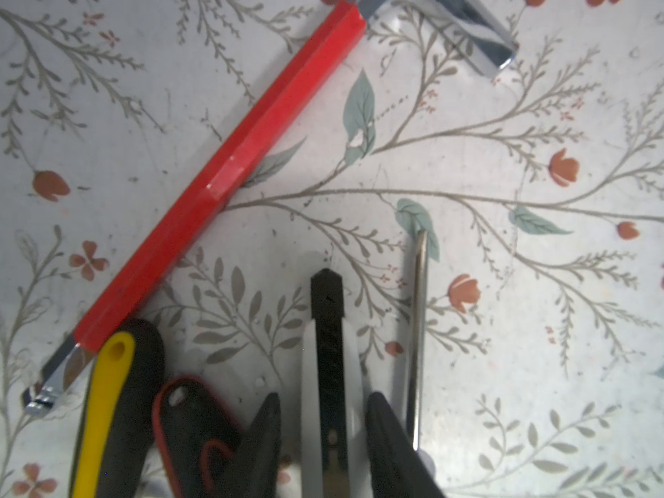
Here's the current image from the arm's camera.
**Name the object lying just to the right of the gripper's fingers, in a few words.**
A thin metal screwdriver shaft

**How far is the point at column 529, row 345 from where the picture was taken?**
~0.102 m

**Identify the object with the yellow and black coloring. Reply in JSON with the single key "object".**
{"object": "tool handle"}

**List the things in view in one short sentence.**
A red-handled metal tool, a yellow and black handle, a black and red handle, a white and black tool and a thin metal shaft lie on a floral-print surface, with dark gripper fingers at the bottom.

